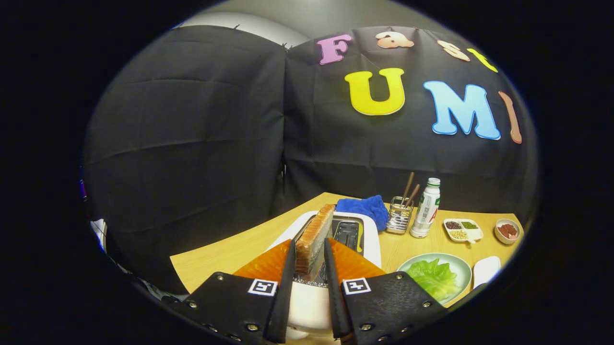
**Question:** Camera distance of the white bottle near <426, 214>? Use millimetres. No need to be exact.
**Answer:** That's 352 millimeters.

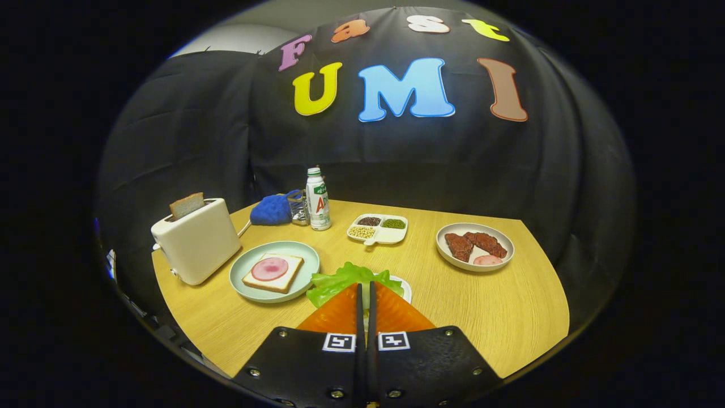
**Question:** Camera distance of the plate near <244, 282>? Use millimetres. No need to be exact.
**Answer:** That's 295 millimeters.

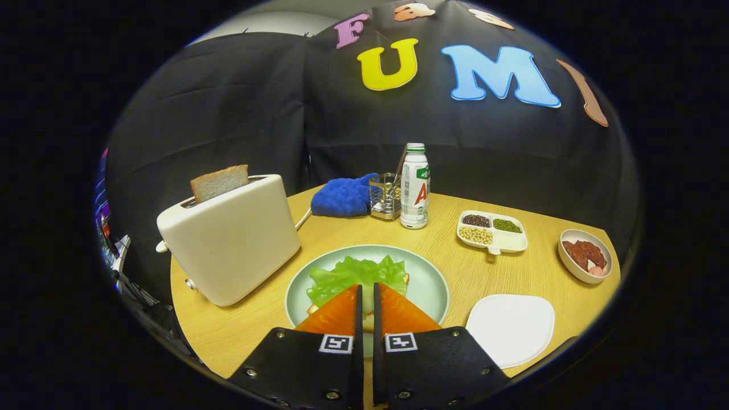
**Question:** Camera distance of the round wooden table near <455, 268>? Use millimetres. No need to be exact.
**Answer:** That's 285 millimeters.

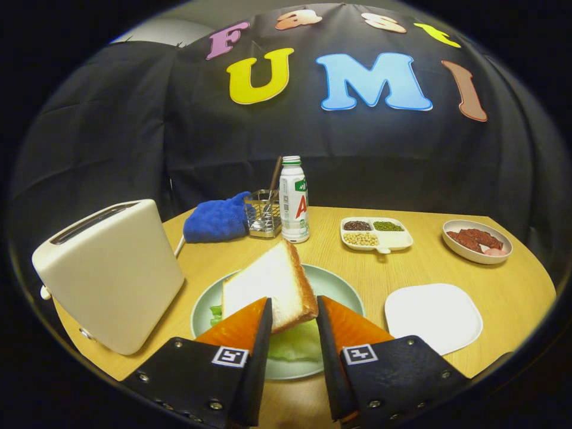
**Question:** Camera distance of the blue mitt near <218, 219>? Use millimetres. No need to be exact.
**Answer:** That's 480 millimeters.

